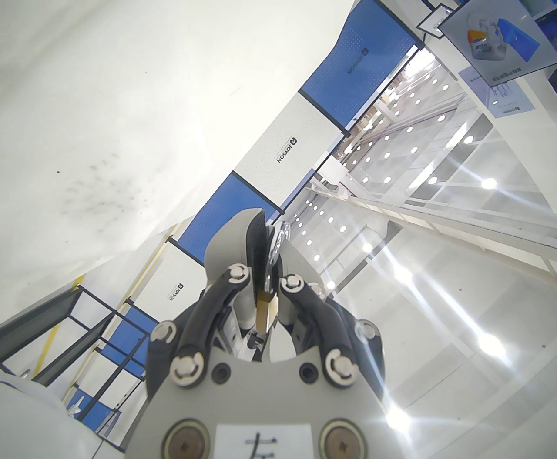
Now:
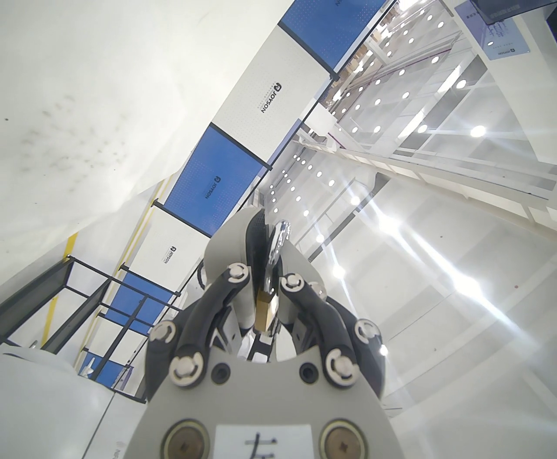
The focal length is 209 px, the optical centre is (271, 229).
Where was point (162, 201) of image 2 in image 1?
[177, 238]
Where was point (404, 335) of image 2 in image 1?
[425, 401]
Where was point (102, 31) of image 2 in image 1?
[151, 105]
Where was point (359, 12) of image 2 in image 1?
[368, 79]
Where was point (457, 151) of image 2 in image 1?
[469, 202]
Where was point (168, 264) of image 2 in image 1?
[173, 301]
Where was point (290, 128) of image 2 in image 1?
[303, 177]
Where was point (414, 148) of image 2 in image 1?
[426, 199]
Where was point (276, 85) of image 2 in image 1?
[292, 139]
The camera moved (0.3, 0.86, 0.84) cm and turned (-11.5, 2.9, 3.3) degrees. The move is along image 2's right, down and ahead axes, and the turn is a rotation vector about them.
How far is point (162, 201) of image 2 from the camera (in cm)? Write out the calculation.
In image 1: (177, 238)
Lens distortion: small
Without the rotation = (177, 238) rotated by (11.5, -2.9, -3.3) degrees = (162, 201)
Disparity in x = 162 - 162 = 0 px, too small to triangulate
Depth ≈ 322.2 cm
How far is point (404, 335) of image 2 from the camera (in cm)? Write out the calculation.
In image 1: (425, 401)
Lens distortion: too large to triangulate
Depth ≈ 641.6 cm
